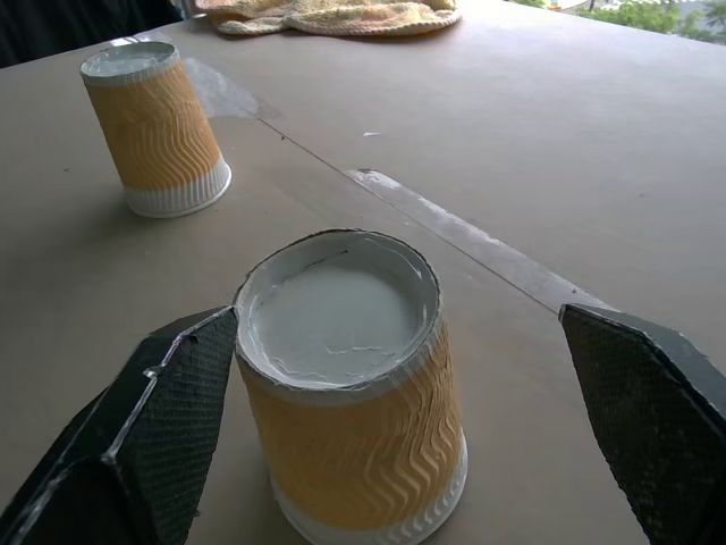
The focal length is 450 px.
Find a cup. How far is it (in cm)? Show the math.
Pixel: (175, 173)
Edges: (126, 44), (188, 212)
Size in the image = √((188 − 126)² + (212 − 44)²) = 179 px
Actual size ≈ 10.2 cm
Distance from the camera = focal length × actual size ÷ size in the image = 450 × 10.2 ÷ 179 = 25.6 cm
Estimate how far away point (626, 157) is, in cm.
28.3
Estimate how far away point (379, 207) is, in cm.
26.6
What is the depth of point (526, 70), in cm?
38.6
